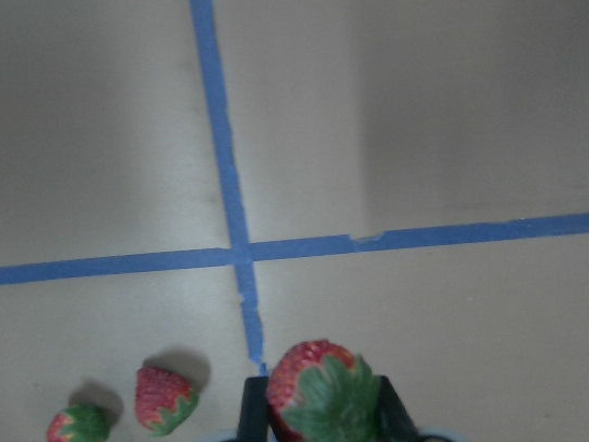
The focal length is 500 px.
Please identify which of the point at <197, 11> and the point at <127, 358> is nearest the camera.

The point at <197, 11>

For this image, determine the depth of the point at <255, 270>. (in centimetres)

~24.8 cm

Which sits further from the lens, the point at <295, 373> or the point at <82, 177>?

The point at <82, 177>

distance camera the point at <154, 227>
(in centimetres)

~24.3 cm

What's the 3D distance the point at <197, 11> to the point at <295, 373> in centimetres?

~15.7 cm

